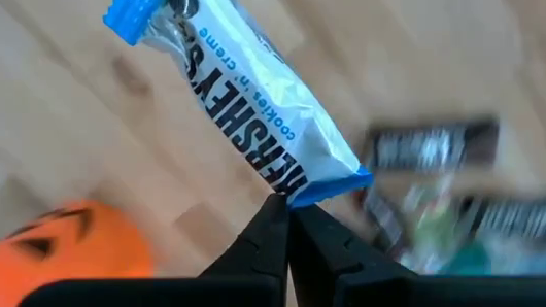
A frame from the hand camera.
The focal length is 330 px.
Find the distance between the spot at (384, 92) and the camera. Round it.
20 cm
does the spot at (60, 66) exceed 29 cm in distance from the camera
No
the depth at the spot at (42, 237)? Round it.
23 cm
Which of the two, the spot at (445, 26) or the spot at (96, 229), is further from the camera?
The spot at (96, 229)
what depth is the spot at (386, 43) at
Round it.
19 cm
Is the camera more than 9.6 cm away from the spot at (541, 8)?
Yes
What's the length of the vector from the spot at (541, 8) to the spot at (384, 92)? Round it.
8 cm
